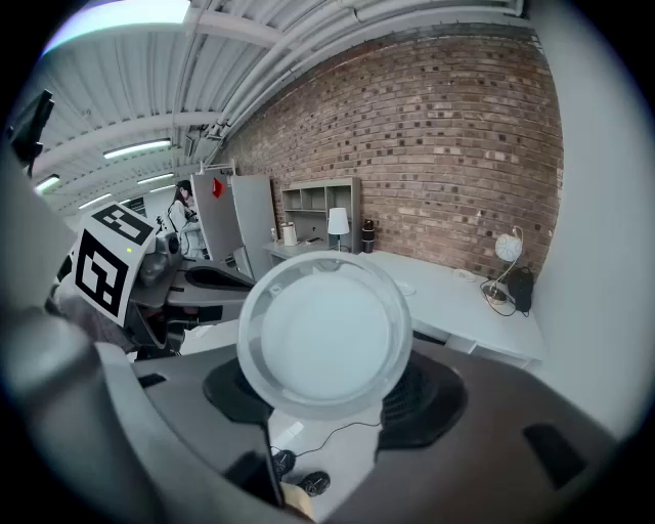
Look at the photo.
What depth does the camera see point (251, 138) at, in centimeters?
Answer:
177.0
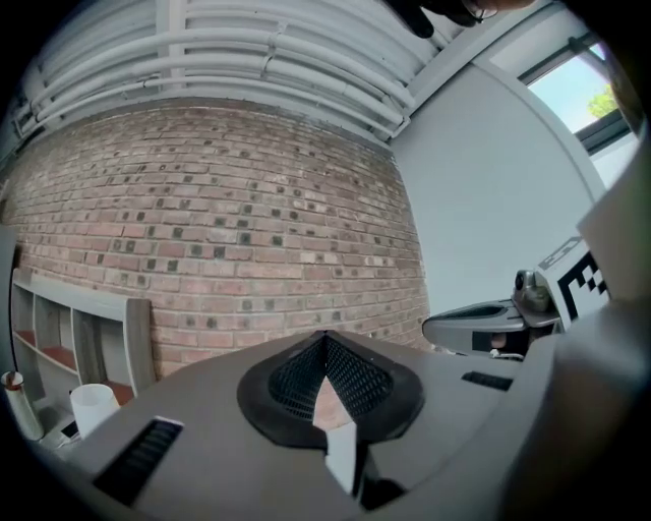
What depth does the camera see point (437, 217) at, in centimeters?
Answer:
84.5
